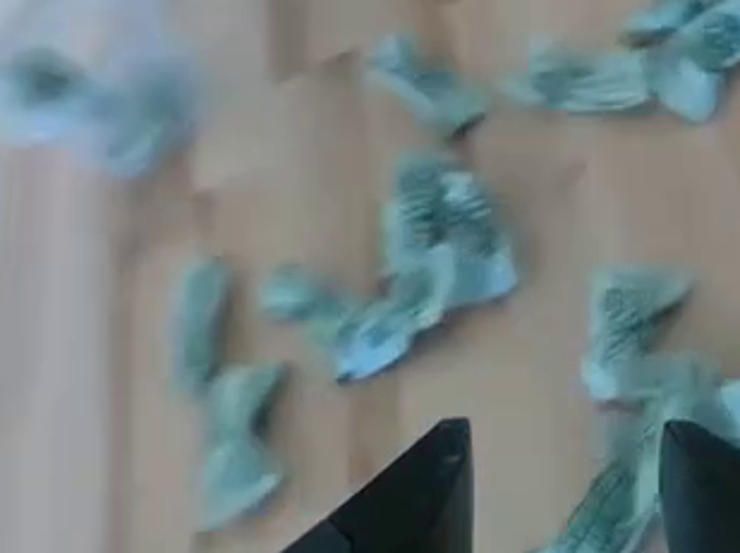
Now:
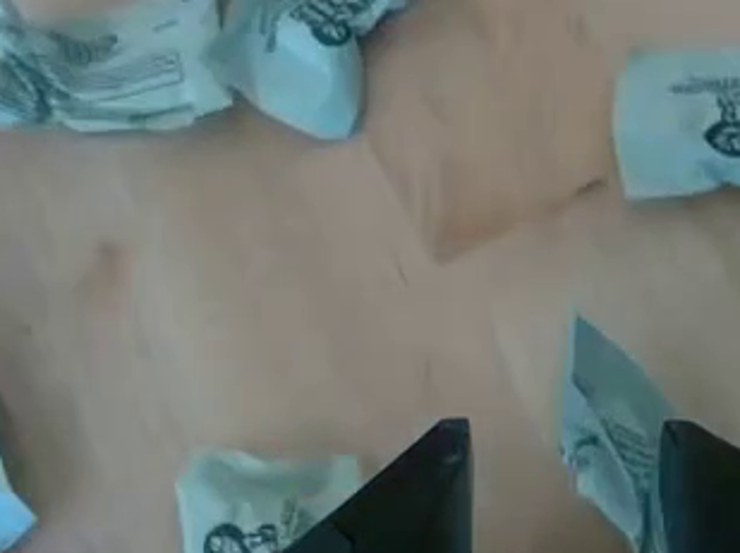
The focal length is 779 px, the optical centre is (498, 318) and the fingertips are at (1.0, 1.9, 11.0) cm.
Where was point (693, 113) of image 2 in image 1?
out of view
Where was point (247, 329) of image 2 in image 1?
[638, 209]
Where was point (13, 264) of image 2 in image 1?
[526, 169]
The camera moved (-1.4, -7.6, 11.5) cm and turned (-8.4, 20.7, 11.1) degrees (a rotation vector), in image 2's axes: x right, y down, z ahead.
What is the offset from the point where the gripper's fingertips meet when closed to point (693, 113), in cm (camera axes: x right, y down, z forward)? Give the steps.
In image 1: out of view, so can't triangulate
Depth by eye ≈ 13.0 cm
Right of the camera = (x - centre x) × depth / focal length = (693 - 498) × 13.0 / 779 = 3.3 cm
Down from the camera = (y - centre y) × depth / focal length = (113 - 318) × 13.0 / 779 = -3.4 cm
From the fingertips = (right, down, depth) - fingertips = (3.3, -3.4, 13.0) - (1.0, 1.9, 11.0) = (2.3, -5.3, 2.0) cm
If I closed now, would that point be between the fingertips? no
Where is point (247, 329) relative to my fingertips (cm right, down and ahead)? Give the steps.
In image 1: (638, 209)
Lens distortion: small
With the camera's turn undone = (638, 209) rotated by (8.4, -20.7, -11.1) degrees = (318, 90)
Parallax in y = 90 - 329 = -239 px
Pixels from centre = 90 - 318 = -228 px
Depth = (focal length × move down - pixels from centre × move ahead) / parallax = (779 × (-7.6) - (-228) × 11.5) / (-239) = (-5920.4 - (-2622)) / (-239) = -3298.4 / (-239) = 13.8 cm
Right of the camera = (x - centre x) × depth / focal length = (247 - 498) × 13.8 / 779 = -4.4 cm
Down from the camera = (y - centre y) × depth / focal length = (329 - 318) × 13.8 / 779 = 0.2 cm
From the fingertips = (right, down, depth) - fingertips = (-4.4, 0.2, 13.8) - (1.0, 1.9, 11.0) = (-5.4, -1.7, 2.8) cm
If I closed now, would that point be between the fingertips? no
